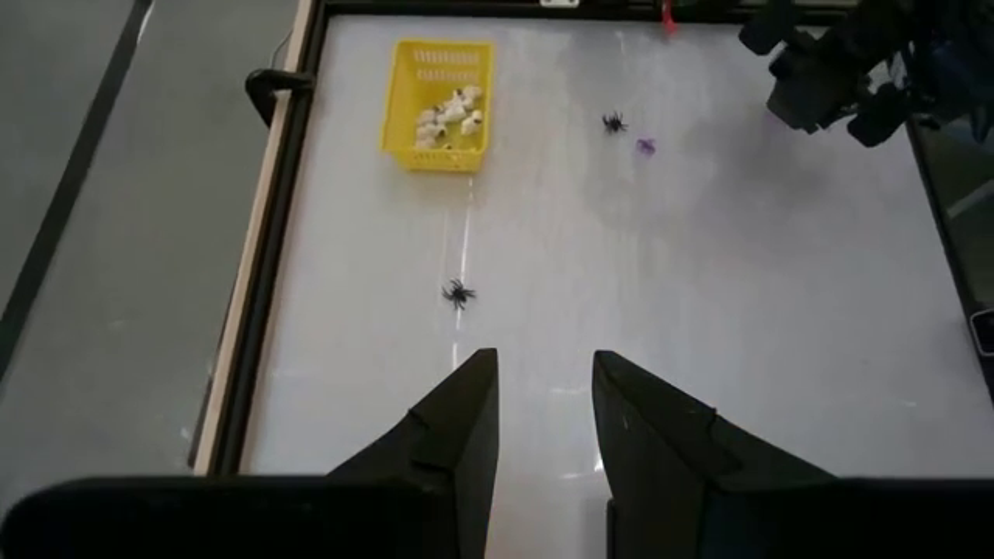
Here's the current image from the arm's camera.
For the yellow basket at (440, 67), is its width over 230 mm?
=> No.
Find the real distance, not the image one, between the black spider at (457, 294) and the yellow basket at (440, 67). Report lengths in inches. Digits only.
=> 11.1
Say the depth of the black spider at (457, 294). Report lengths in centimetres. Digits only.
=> 52.5
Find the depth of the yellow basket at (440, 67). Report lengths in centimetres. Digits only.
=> 60.2
